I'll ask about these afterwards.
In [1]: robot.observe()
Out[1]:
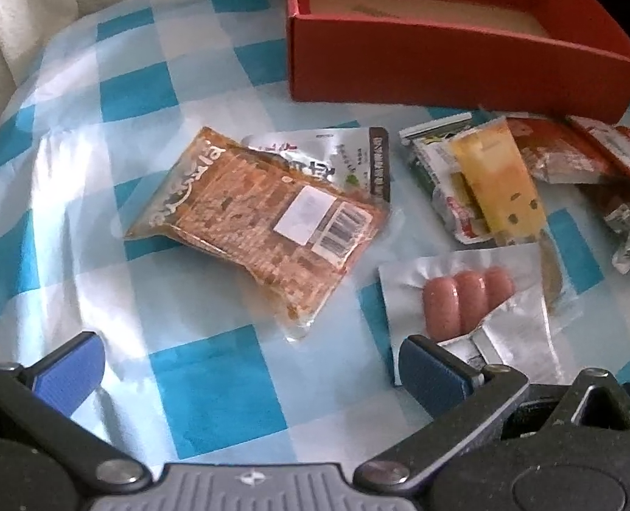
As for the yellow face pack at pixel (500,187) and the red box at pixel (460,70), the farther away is the red box.
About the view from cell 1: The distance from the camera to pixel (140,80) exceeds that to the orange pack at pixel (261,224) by 8cm.
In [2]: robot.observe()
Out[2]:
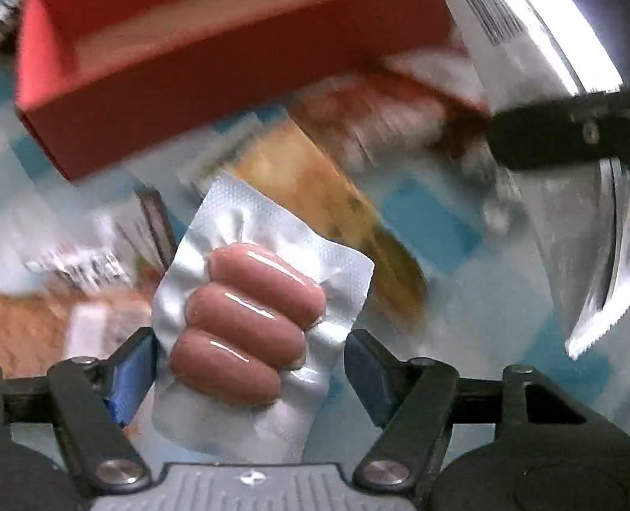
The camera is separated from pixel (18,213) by 25cm.
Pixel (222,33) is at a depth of 22cm.
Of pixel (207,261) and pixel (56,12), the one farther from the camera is pixel (56,12).
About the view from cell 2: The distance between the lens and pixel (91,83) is 21cm.
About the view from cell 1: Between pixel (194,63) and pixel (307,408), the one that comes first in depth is pixel (307,408).
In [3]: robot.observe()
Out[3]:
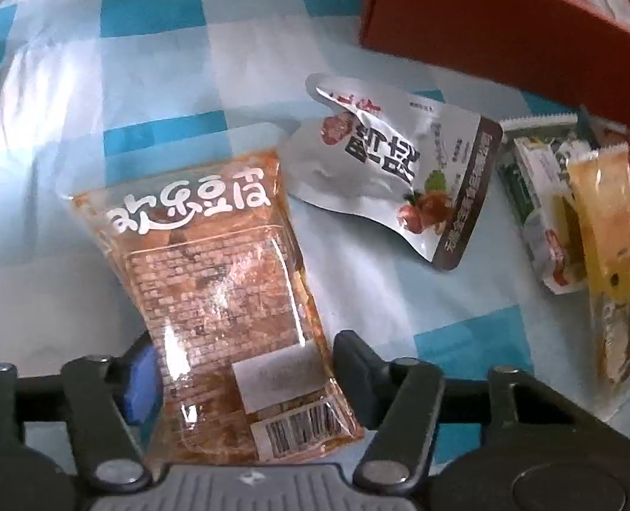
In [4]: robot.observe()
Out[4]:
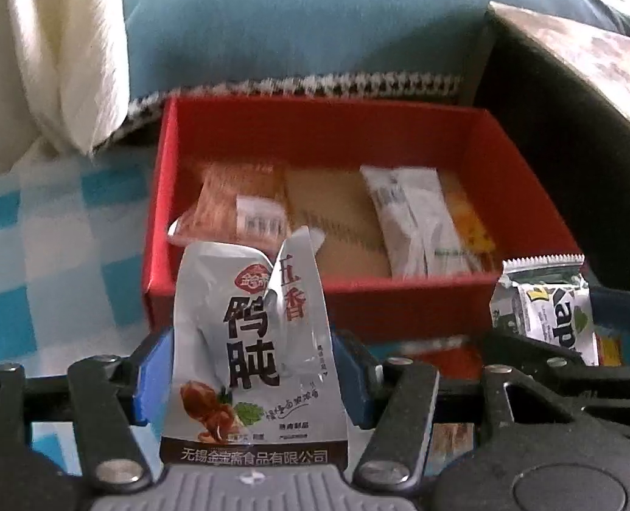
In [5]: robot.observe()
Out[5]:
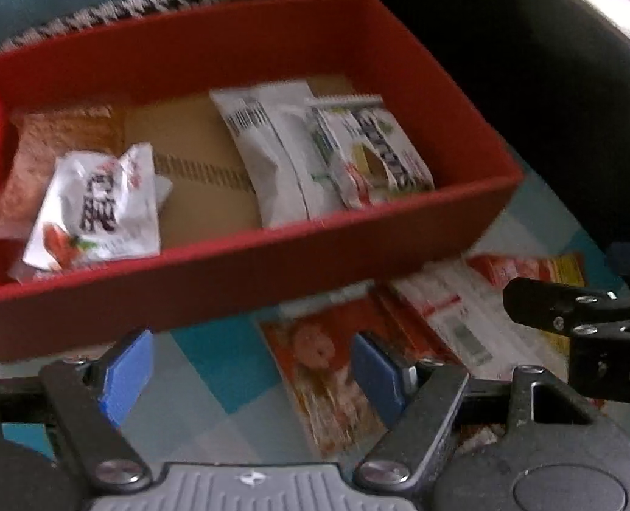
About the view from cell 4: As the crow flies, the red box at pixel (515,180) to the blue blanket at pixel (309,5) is 22cm.
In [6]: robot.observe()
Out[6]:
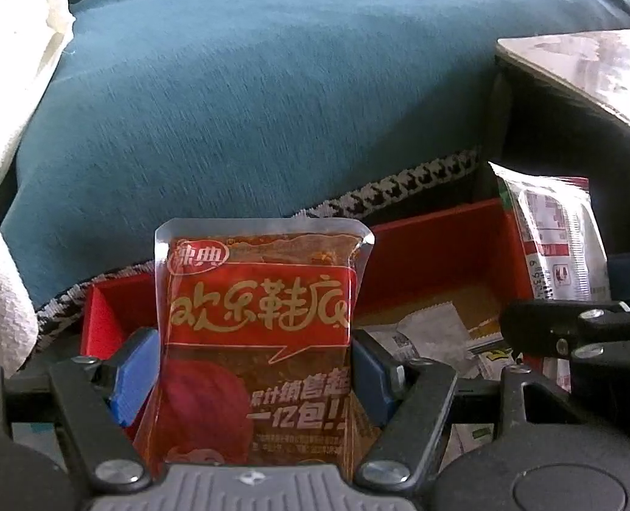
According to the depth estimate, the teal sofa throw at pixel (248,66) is 25cm from the camera.
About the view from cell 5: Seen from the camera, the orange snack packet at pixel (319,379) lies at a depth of 20cm.
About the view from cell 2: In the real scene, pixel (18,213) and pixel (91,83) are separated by 11cm, point to point.
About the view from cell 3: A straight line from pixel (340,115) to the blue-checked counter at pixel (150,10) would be 12cm long.
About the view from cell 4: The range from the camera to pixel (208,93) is 33cm.
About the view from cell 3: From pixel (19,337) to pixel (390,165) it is 16cm.
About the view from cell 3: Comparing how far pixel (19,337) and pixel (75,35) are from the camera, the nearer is pixel (19,337).
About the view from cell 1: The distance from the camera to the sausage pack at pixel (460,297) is 22cm.
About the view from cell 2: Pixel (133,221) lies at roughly 22cm from the camera.
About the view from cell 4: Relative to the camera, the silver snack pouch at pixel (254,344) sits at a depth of 14cm.
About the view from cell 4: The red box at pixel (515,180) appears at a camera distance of 34cm.
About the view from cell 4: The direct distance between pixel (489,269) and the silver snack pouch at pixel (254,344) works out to 25cm.
